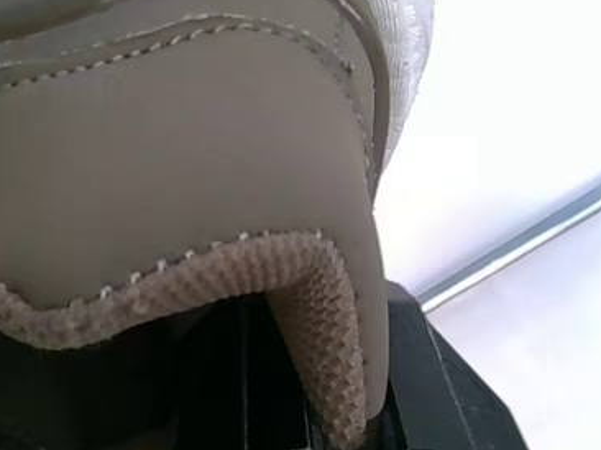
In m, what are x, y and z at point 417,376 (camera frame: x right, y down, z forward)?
(0.012, 0.016, 0.068)

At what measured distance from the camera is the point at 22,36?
0.210 ft

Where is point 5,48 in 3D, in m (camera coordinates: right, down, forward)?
(-0.029, -0.018, 0.062)

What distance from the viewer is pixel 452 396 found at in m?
0.066

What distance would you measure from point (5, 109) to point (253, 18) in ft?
0.087

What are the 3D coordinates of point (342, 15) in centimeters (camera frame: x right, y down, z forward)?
(0.5, -2.7, 8.4)

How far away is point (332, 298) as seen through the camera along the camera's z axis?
0.058 meters

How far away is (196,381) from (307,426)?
1.2 centimetres

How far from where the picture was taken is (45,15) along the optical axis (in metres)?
0.065

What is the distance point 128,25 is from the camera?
64 mm

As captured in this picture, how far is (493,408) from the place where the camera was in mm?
66

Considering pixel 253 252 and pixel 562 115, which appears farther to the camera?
pixel 562 115

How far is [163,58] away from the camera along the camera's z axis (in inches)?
2.43

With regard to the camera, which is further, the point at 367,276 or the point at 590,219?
the point at 590,219

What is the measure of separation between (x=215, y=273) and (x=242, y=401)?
0.052 ft

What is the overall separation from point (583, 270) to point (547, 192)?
0.122 meters

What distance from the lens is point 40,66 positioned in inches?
2.39

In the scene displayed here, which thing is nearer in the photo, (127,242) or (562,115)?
(127,242)

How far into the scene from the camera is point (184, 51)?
0.205 feet

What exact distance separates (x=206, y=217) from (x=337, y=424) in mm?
24

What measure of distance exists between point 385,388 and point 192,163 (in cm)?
2.9
